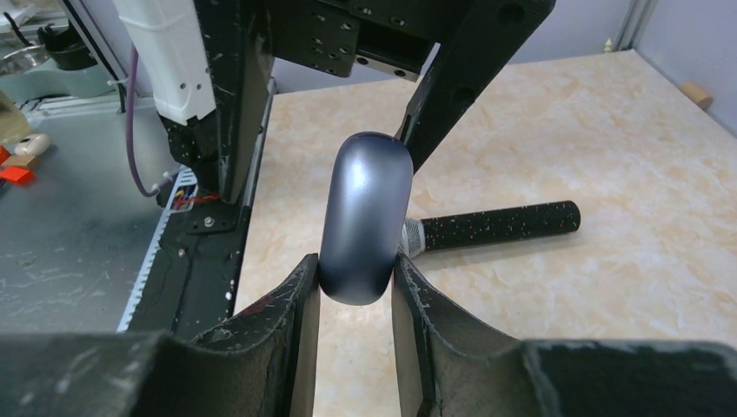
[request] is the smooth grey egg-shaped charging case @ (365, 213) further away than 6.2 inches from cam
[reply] Nope.
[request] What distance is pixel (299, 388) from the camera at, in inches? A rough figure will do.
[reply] About 3 inches.
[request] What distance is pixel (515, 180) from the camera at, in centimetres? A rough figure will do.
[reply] About 53 centimetres.
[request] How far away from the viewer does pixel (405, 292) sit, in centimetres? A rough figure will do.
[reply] About 10 centimetres.
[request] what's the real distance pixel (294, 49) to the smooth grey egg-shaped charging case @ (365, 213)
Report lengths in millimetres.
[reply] About 104 millimetres.
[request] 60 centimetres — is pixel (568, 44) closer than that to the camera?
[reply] Nope.
